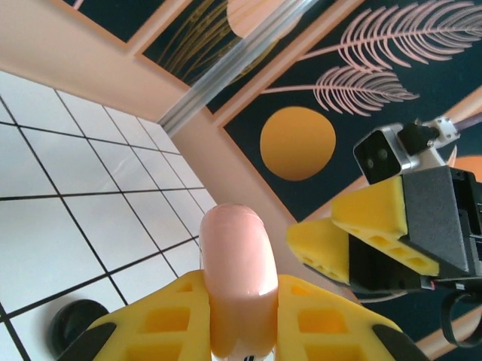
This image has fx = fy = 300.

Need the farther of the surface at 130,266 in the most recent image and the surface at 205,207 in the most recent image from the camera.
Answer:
the surface at 205,207 in the most recent image
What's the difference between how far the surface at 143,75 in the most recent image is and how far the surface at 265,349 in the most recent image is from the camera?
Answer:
52.4 cm
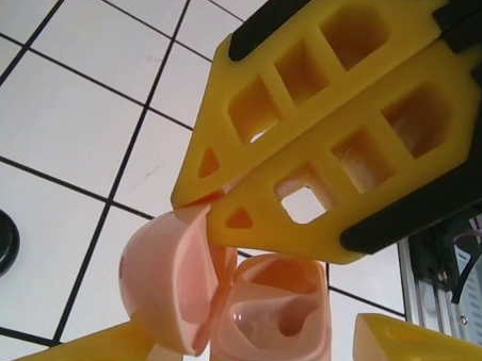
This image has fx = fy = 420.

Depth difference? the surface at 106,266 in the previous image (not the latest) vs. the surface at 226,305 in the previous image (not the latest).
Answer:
23.1 cm
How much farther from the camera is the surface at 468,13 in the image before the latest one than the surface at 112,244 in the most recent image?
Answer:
31.9 cm
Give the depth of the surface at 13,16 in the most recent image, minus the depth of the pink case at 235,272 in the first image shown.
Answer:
26.4 cm
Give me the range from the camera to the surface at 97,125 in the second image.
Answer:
33.1 cm
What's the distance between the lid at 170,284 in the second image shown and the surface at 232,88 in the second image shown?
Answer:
4.0 cm
